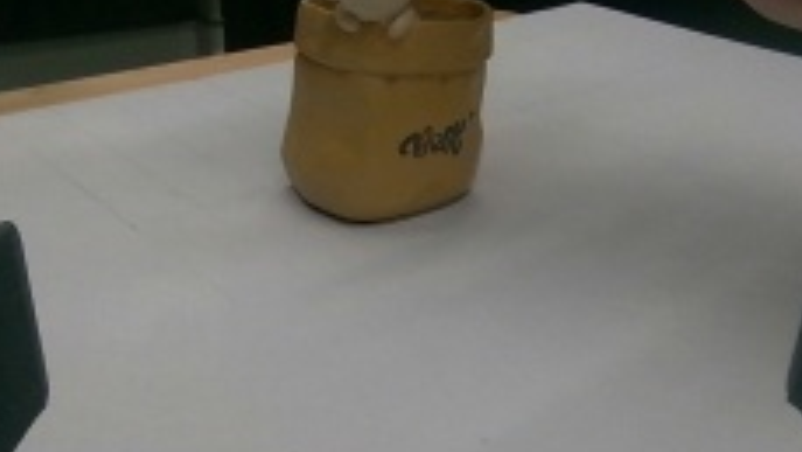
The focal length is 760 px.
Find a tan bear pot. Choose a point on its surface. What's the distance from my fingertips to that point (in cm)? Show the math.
Where the fingertips would meet: pixel (413, 266), depth ~ 10.8 cm
Tan bear pot: pixel (379, 148), depth ~ 28.6 cm
Forward = object depth - fingertip depth = 28.6 - 10.8 = 17.8 cm
Right of the fingertips ~ -0.5 cm
Down from the fingertips ~ -5.2 cm
Distance = sqrt(forward**2 + right**2 + down**2) = sqrt(17.8**2 + (-0.5)**2 + (-5.2)**2) = 18.6 cm
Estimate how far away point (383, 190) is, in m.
0.295
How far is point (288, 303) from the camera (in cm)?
25.4
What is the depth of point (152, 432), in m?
0.198
